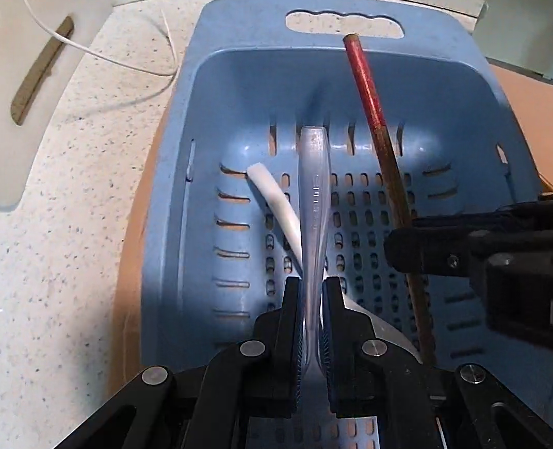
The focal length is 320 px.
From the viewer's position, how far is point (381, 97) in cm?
18.0

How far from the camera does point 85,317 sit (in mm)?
180

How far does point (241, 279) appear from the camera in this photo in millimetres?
180

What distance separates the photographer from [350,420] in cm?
15.4

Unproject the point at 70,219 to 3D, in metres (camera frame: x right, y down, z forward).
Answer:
(-0.155, -0.001, 0.203)

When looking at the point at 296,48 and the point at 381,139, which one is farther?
the point at 296,48

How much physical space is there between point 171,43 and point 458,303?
0.323 metres

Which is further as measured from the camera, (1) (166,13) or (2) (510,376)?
(1) (166,13)

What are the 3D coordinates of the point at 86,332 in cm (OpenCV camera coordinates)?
(-12.8, 7.3, 17.7)

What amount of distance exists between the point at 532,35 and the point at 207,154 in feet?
1.154

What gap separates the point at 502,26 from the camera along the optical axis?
0.216 meters

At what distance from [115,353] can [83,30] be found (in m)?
0.321

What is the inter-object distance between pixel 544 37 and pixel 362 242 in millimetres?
319

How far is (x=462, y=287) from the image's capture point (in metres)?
0.168

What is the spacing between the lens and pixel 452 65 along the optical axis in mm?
149

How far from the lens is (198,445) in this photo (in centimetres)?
4.9

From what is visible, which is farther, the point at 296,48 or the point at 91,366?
the point at 91,366

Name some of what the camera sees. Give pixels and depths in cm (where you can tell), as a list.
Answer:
- clear plastic utensil handle (314, 192)
- white spoon (275, 197): 18.9 cm
- blue perforated basket (226, 79): 16.3 cm
- speckled tabletop (76, 182): 21.3 cm
